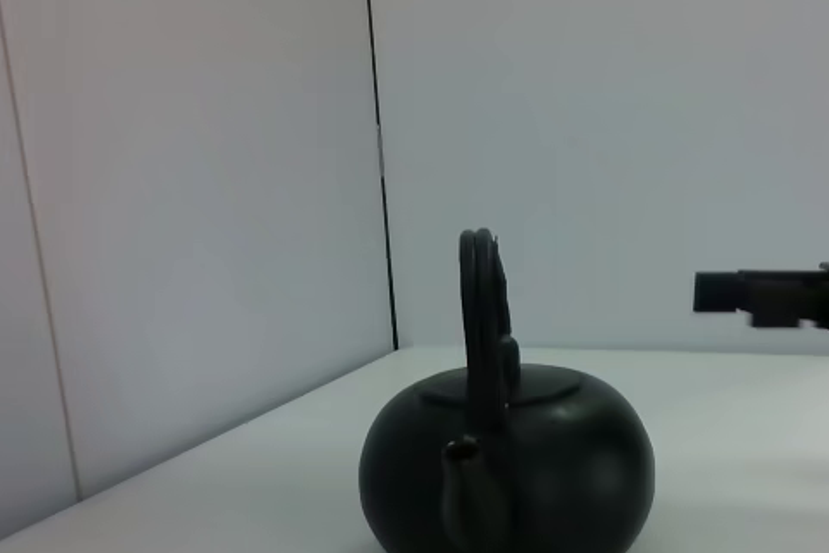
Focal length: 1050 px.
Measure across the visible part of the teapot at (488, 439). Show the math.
Physical span ≈ 11.8 cm
Endpoints: (374, 535), (573, 370)
Span in pixels = √((573 − 374)² + (535 − 370)²) = 259 px
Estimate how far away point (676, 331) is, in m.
0.903
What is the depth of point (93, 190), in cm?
66.0
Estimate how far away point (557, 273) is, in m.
0.932
